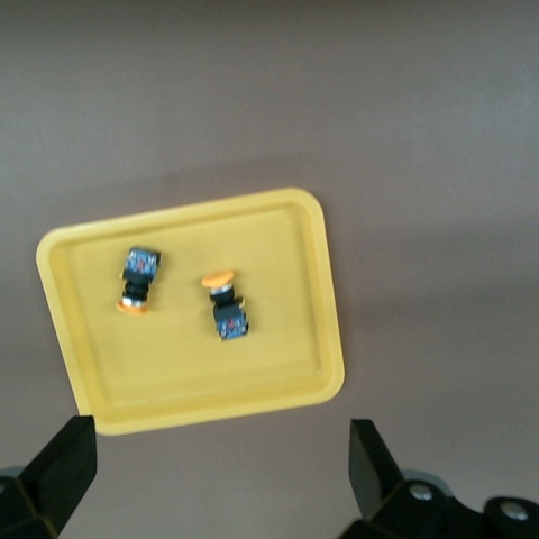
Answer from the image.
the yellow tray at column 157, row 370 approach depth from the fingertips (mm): 385
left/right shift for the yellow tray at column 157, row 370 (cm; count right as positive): -11.3
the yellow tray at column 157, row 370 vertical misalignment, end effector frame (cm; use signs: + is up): -11.3
